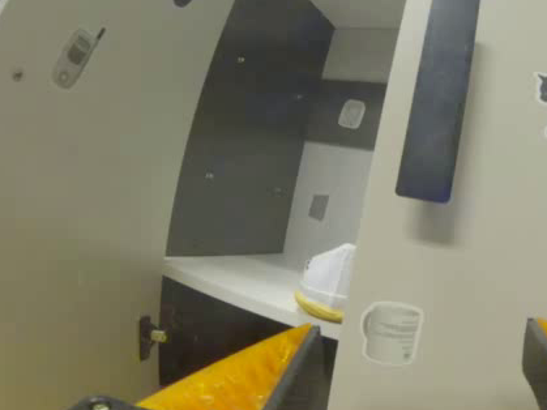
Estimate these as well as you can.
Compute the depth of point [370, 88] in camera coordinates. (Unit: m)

0.643

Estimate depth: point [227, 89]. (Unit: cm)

50.4

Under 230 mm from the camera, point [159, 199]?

nope

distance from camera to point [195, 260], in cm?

49.6

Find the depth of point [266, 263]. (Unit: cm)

58.2

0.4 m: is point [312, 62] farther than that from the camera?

yep

